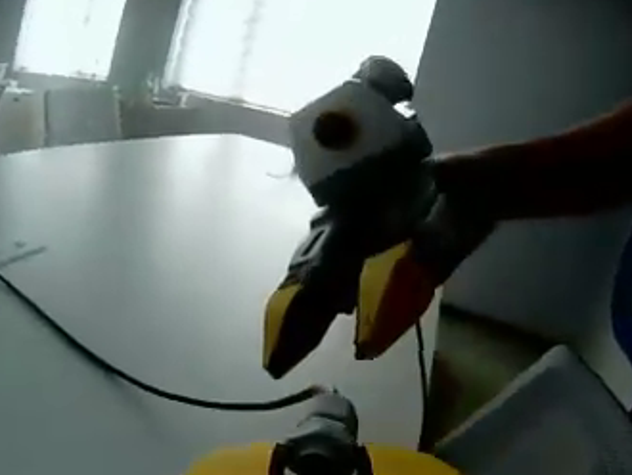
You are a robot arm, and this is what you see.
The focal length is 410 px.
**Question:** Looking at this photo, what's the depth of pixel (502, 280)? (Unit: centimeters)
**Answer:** ~231 centimeters

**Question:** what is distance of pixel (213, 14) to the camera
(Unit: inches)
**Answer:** ~108 inches

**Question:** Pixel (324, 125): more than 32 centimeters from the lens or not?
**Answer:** No

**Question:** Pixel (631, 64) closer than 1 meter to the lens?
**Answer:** No

